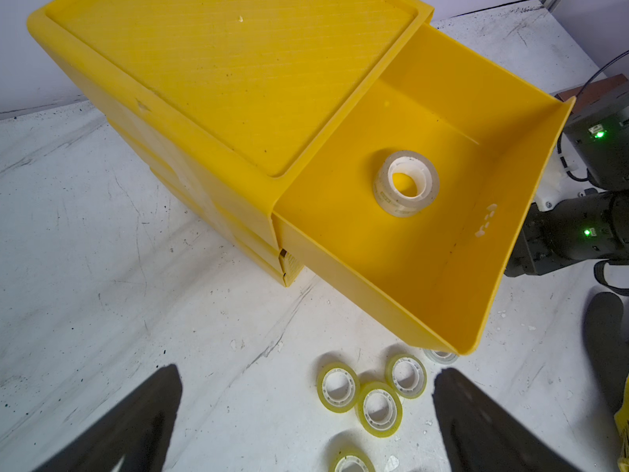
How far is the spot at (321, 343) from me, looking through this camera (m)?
The camera is 0.322 metres from the spot at (321, 343).
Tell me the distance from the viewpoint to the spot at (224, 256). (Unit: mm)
Around 350 millimetres.
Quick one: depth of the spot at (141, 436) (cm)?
Roughly 7.4 centimetres.
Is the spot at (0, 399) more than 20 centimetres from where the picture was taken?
Yep.
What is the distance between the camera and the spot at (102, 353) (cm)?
Close to 30.6 centimetres.
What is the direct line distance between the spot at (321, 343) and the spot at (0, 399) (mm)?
About 357 millimetres.
